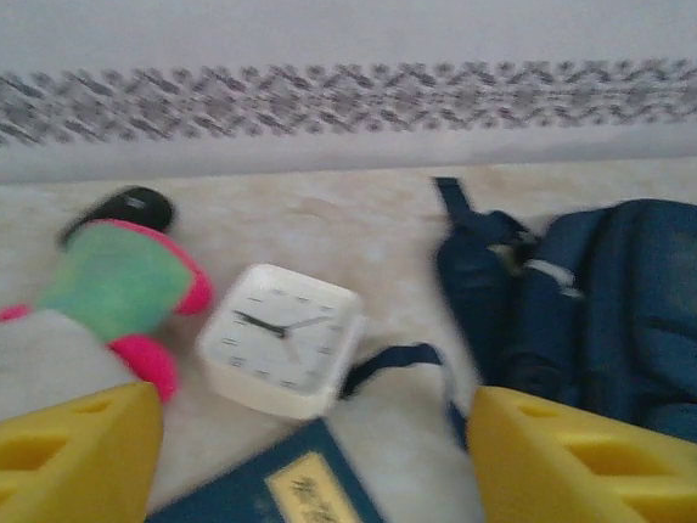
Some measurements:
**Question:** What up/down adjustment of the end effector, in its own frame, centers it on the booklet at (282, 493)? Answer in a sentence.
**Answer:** Go 0.165 m down.

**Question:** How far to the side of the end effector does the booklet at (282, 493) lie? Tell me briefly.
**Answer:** 0.017 m to the left.

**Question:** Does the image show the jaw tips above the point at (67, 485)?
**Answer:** Yes.

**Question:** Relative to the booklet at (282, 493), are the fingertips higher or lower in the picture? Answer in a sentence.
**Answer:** The fingertips are higher in the picture.

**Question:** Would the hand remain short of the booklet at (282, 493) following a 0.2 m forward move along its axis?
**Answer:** No.

